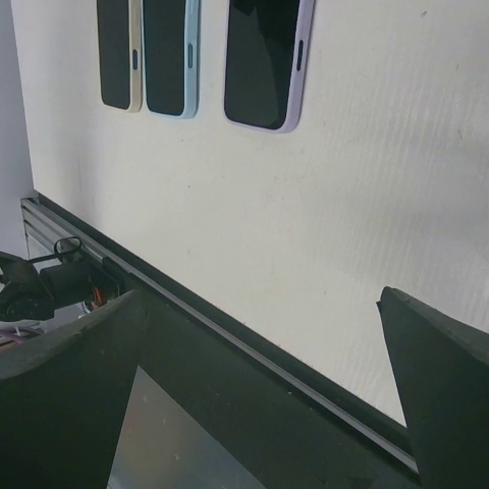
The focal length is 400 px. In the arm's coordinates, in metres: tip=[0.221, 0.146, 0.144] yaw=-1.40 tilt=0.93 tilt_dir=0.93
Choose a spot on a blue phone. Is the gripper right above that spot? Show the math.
Blue phone: pixel (169, 19)
Going straight down, the gripper lands at: (415, 235)
Gap right in the image ~ -0.227 m
Gap up in the image ~ 0.160 m
Image right, in the arm's axes = (cos(yaw), sin(yaw)) = (cos(-1.40), sin(-1.40)) = (0.170, -0.985)
Image up, in the arm's axes = (-sin(yaw), cos(yaw)) = (0.985, 0.170)
Move = gap right * image right + gap up * image up = -0.227 * (0.170, -0.985) + 0.160 * (0.985, 0.170) = (0.119, 0.251) m
Goal = tip + move = (0.221, 0.146) + (0.119, 0.251) = (0.340, 0.397) m
Distance to move = sqrt(0.119**2 + 0.251**2) = 0.278 m
Lined up (within 0.02 m)? 0.278 >= 0.02, so no
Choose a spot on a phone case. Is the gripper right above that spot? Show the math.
Phone case: pixel (301, 30)
Going straight down, the gripper lands at: (415, 235)
Gap right in the image ~ -0.083 m
Gap up in the image ~ 0.127 m
Image right, in the arm's axes = (cos(yaw), sin(yaw)) = (cos(-1.40), sin(-1.40)) = (0.170, -0.985)
Image up, in the arm's axes = (-sin(yaw), cos(yaw)) = (0.985, 0.170)
Move = gap right * image right + gap up * image up = -0.083 * (0.170, -0.985) + 0.127 * (0.985, 0.170) = (0.111, 0.103) m
Goal = tip + move = (0.221, 0.146) + (0.111, 0.103) = (0.332, 0.249) m
Distance to move = sqrt(0.111**2 + 0.103**2) = 0.151 m
Lined up (within 0.02 m)? 0.151 >= 0.02, so no
